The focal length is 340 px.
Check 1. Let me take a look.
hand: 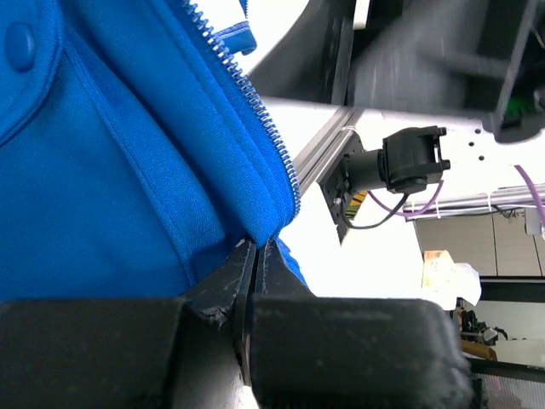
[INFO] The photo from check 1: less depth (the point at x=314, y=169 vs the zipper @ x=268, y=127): zipper @ x=268, y=127
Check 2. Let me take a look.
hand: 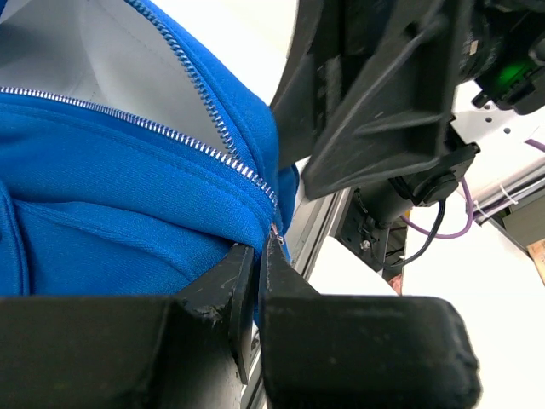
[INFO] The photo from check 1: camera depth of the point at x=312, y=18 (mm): 173
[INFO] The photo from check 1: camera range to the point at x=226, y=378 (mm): 68
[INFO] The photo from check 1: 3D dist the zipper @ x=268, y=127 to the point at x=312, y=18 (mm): 83
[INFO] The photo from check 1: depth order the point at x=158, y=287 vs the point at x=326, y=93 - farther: point at x=326, y=93
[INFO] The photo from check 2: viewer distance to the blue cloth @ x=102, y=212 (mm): 132
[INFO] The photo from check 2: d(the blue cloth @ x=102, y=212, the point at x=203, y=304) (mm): 79
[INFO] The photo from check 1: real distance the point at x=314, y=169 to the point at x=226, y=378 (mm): 430
